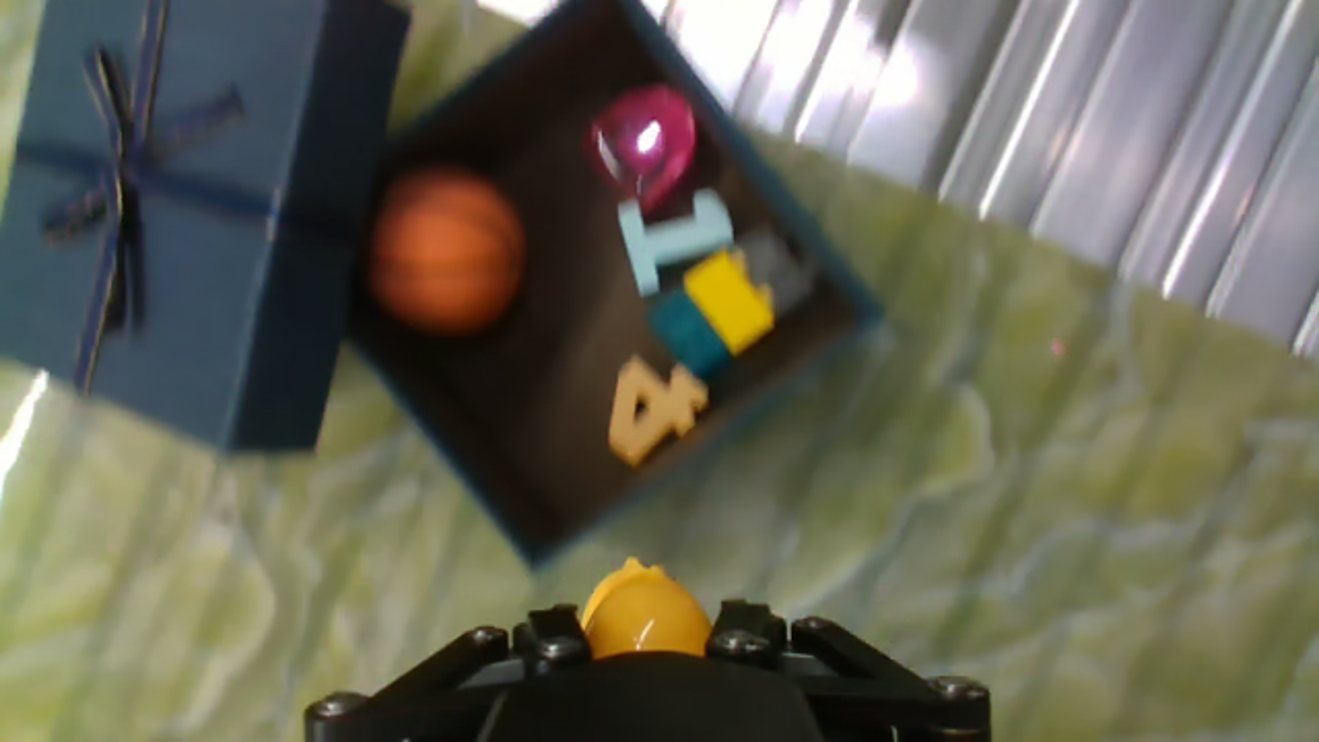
If a printed copy of the photo were rotated by 180 degrees twice, where would the box located at 240,178 be, right or left?
Options: left | right

left

In this photo, which edge of the orange basketball faces toward the yellow block located at 734,306: left or right?
Options: left | right

right

Consider two statements: the yellow block located at 734,306 is to the right of the orange basketball, and the yellow block located at 734,306 is to the left of the orange basketball. Which statement fails, the second claim or the first claim?
Options: the second claim | the first claim

the second claim

